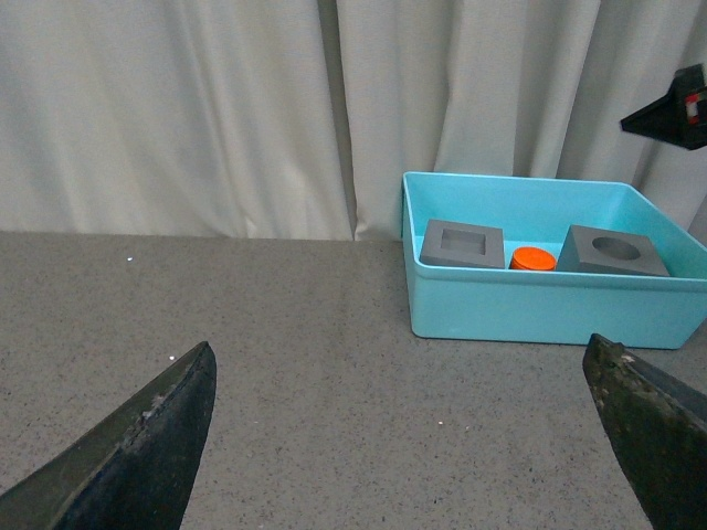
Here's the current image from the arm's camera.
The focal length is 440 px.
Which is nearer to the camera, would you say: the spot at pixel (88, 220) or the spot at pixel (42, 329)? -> The spot at pixel (42, 329) sits closer.
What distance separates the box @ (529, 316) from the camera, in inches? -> It's 18 in away.
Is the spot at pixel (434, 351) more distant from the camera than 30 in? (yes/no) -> no
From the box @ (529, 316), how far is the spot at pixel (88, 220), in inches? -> They're about 25 in apart.
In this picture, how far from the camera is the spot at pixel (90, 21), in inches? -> 20 in.
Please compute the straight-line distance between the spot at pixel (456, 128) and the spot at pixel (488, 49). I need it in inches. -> Around 4 in, point to point.
